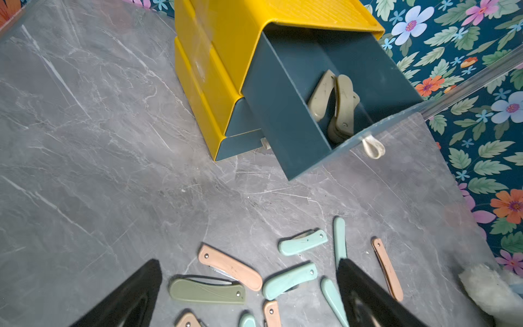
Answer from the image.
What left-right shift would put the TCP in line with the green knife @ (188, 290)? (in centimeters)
left 8.3 cm
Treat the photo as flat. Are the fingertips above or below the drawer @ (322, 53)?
below
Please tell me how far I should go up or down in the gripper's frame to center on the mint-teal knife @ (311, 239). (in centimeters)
down 16.2 cm
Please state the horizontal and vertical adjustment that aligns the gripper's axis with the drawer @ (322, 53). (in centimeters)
right 10.4 cm, up 10.3 cm
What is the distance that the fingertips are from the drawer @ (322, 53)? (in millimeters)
291 mm
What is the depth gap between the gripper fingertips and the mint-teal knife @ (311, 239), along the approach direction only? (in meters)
0.165 m
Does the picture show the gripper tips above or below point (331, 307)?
above
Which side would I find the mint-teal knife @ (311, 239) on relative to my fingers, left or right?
right
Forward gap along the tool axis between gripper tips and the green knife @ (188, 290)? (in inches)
3.1 in
